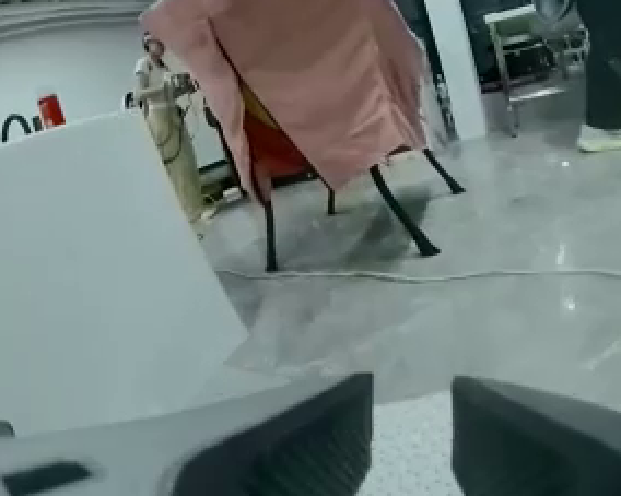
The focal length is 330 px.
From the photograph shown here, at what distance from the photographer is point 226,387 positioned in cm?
66.9

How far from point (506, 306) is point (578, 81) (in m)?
2.147

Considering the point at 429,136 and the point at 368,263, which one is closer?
the point at 368,263

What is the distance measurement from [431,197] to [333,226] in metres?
0.417

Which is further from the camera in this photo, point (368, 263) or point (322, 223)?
point (322, 223)

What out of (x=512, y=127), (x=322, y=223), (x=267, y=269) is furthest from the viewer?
(x=512, y=127)

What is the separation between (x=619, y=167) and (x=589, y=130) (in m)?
0.349

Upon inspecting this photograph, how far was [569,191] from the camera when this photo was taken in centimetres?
80.1

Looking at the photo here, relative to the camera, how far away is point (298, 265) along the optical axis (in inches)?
43.46

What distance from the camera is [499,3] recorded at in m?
1.748

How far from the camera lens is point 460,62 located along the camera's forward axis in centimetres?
192.3

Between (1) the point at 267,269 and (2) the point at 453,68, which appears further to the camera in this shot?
(2) the point at 453,68

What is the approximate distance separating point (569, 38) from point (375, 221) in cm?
196.4

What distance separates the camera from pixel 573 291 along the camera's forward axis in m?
0.464

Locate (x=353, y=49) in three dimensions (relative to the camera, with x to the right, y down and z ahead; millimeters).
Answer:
(74, -443, 662)

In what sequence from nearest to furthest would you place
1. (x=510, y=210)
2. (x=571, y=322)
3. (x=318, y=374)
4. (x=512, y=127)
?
(x=571, y=322)
(x=318, y=374)
(x=510, y=210)
(x=512, y=127)

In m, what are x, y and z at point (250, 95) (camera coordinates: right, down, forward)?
(-0.157, -0.359, 0.765)

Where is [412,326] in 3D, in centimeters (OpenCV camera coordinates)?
(18.6, 15.4, 60.1)

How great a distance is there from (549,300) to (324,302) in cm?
51.8

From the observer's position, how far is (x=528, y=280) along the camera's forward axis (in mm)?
555

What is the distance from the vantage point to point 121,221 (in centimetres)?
61.3

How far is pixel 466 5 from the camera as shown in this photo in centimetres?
187.8

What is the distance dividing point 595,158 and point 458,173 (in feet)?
2.077
